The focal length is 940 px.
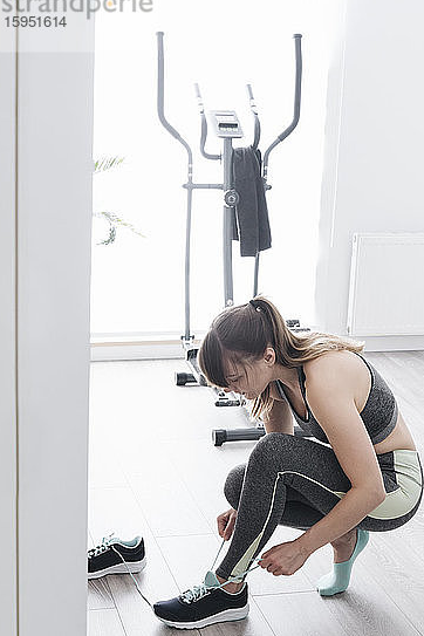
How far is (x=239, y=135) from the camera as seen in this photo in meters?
3.52

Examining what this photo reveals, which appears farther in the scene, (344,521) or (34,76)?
(344,521)

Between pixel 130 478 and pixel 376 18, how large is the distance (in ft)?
7.89

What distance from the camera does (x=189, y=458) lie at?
320 centimetres

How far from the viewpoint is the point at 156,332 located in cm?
436

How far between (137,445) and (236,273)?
1.34 meters

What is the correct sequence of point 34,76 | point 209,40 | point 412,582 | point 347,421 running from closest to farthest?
1. point 34,76
2. point 347,421
3. point 412,582
4. point 209,40

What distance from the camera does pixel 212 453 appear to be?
10.7 feet

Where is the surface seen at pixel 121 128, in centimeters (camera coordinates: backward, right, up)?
(-413, -40, 83)

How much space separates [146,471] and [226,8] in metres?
2.11

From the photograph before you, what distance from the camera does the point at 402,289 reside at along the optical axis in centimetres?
442

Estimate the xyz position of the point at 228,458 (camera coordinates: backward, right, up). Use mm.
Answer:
(-3211, 58, -481)

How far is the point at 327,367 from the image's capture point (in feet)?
6.74

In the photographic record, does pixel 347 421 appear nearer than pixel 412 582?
Yes

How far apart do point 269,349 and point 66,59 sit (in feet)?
3.72

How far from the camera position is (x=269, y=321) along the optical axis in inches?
81.7

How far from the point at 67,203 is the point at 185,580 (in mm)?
1559

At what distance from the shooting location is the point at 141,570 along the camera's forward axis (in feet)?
7.98

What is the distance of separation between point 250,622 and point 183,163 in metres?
2.48

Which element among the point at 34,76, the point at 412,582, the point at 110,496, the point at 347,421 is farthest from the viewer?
the point at 110,496

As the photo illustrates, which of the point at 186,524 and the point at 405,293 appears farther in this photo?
the point at 405,293

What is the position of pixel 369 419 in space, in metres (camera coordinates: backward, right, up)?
(-2.14, 0.36, -0.23)

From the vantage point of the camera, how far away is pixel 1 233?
1.01 meters
